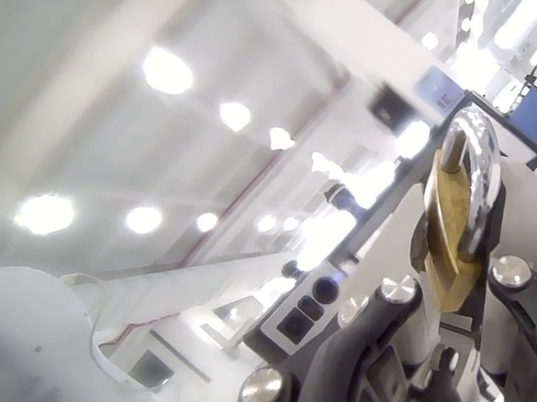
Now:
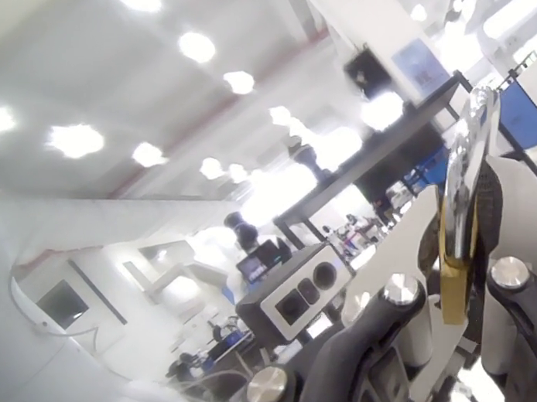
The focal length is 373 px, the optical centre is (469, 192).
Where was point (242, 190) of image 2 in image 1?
[296, 239]
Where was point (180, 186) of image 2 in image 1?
[240, 245]
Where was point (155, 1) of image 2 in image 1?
[187, 82]
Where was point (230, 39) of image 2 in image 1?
[263, 102]
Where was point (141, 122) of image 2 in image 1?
[197, 193]
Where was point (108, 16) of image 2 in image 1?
[153, 103]
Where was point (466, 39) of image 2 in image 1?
[481, 54]
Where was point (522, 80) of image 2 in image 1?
out of view
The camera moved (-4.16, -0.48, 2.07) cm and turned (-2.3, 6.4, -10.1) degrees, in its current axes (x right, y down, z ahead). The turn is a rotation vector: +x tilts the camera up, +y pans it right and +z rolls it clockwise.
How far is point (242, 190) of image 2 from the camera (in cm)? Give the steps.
In image 1: (296, 239)
Lens distortion: small
With the camera's turn undone = (296, 239) rotated by (2.3, -6.4, 10.1) degrees = (238, 190)
Shift in x = 238 − 242 = -4 px, too small to triangulate
Depth by eye ≈ 635.5 cm
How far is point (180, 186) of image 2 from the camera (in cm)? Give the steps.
In image 1: (240, 245)
Lens distortion: too large to triangulate
Depth by eye ≈ 578.9 cm
